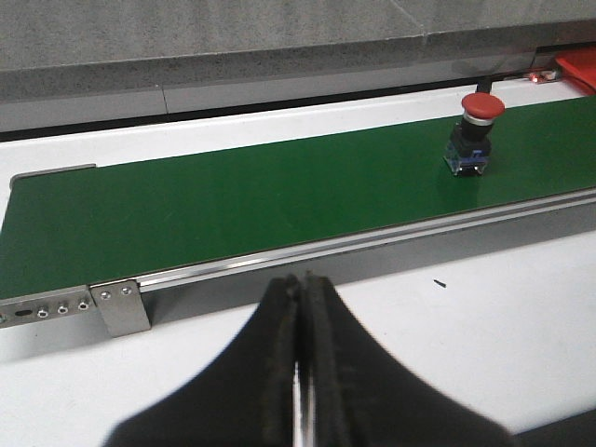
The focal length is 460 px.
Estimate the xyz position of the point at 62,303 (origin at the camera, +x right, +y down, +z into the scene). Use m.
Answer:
(-0.177, 0.075, 0.346)

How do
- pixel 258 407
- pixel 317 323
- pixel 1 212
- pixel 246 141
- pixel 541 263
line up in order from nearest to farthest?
pixel 258 407, pixel 317 323, pixel 541 263, pixel 1 212, pixel 246 141

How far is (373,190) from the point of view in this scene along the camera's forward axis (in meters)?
0.437

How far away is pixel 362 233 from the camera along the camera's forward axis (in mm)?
398

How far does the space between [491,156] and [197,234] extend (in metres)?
0.309

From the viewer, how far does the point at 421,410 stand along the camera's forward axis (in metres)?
0.063

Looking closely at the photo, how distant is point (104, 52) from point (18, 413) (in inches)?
16.22

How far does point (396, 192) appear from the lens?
436 millimetres

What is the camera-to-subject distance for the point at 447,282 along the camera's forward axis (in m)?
0.446

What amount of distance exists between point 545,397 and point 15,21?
0.750 metres

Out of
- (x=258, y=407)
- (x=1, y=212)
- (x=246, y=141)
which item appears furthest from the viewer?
(x=246, y=141)

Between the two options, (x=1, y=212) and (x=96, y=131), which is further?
(x=96, y=131)

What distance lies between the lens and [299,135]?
62.4 centimetres

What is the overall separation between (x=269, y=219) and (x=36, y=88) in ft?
1.192

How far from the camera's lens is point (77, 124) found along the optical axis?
613 mm

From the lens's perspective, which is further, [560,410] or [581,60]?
[581,60]

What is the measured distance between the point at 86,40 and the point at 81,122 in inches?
4.13

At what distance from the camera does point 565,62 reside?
73.5 centimetres

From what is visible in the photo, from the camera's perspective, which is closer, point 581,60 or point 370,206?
point 370,206

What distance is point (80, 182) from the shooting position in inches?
17.25

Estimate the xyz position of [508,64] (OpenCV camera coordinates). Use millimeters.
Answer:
(339, -223, 744)

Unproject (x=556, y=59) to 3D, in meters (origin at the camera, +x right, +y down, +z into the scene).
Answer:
(0.417, -0.233, 0.746)

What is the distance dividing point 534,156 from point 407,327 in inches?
8.99
